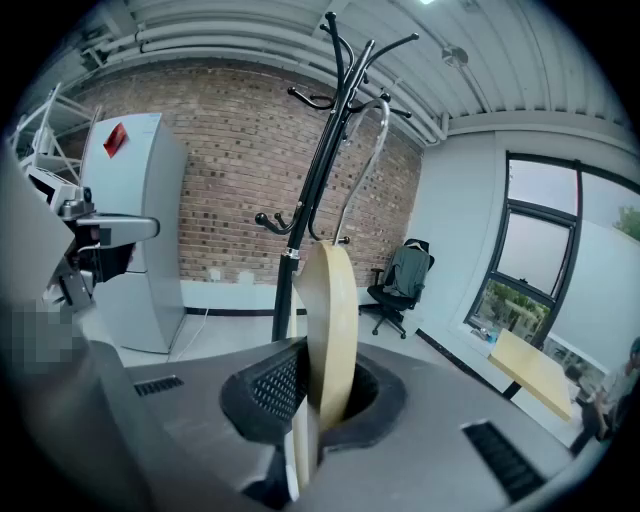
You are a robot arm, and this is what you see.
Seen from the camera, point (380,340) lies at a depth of 4.9ft.
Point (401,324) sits 5.6ft from the camera.
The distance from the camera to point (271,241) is 4.4ft.
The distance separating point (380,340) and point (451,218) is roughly 5.4ft.
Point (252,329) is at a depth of 4.2ft.
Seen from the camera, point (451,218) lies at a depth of 4.7ft.
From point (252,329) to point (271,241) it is 2.8ft.
